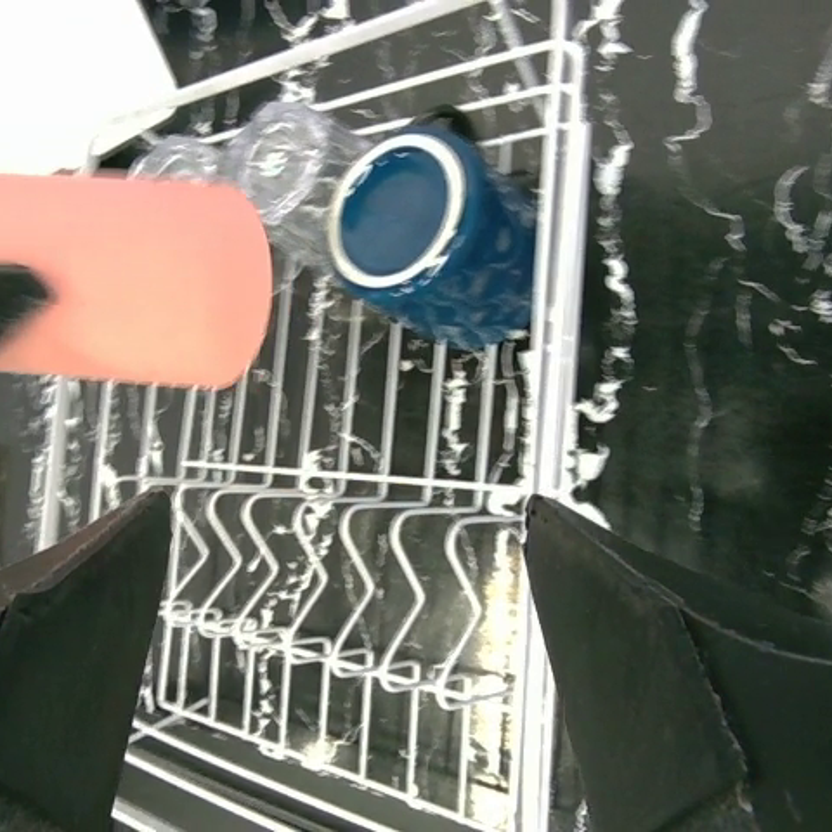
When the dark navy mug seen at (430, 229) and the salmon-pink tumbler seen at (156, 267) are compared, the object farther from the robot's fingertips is the dark navy mug.
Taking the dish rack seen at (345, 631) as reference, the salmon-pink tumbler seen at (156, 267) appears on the left side in the photo.
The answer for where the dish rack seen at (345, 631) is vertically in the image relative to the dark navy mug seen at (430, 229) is down.
